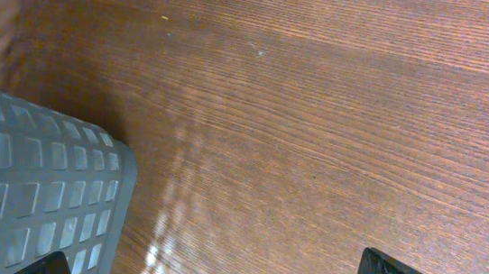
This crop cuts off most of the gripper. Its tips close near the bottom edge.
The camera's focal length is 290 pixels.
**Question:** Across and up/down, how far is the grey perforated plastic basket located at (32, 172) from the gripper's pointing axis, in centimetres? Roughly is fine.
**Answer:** left 13, down 2

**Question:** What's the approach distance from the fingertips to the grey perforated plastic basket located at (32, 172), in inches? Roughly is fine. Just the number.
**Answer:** 4

